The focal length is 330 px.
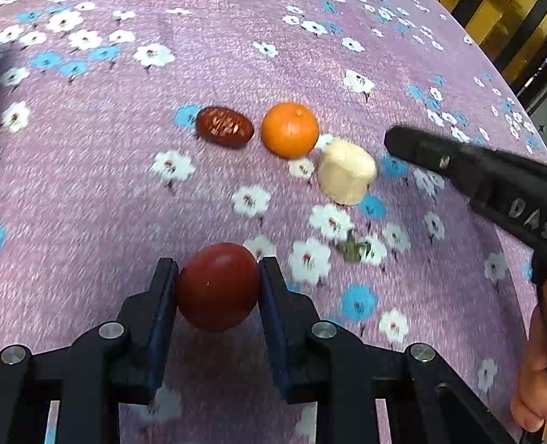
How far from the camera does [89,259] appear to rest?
0.412ft

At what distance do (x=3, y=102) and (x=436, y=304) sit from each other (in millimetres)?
288

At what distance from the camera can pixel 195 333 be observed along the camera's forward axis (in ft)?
0.427

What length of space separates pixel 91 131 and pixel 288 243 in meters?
0.119

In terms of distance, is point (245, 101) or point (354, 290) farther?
point (245, 101)

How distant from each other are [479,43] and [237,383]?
1.526 m

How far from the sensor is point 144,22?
0.679 ft

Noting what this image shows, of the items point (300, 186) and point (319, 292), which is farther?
point (300, 186)

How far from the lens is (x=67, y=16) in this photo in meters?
0.183

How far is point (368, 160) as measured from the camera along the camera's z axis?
6.78 inches

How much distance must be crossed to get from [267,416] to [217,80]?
0.196m

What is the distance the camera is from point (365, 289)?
17.1 centimetres

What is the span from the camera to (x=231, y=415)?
0.119 metres

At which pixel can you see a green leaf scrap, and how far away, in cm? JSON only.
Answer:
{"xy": [352, 251], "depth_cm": 17.8}

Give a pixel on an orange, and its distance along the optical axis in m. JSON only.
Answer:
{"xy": [290, 130], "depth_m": 0.175}

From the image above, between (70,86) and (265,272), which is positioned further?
(70,86)

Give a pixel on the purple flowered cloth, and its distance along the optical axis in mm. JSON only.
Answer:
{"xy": [136, 87], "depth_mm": 176}

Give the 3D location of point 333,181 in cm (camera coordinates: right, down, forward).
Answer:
(3.4, -2.1, 18.1)

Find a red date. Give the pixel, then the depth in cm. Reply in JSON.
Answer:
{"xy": [225, 127], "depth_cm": 16.8}

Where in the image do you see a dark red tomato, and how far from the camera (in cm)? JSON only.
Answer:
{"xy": [218, 286], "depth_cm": 10.5}

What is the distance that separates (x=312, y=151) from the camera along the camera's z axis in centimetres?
20.2

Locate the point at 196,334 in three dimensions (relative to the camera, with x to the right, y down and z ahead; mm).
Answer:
(-30, 47, 130)
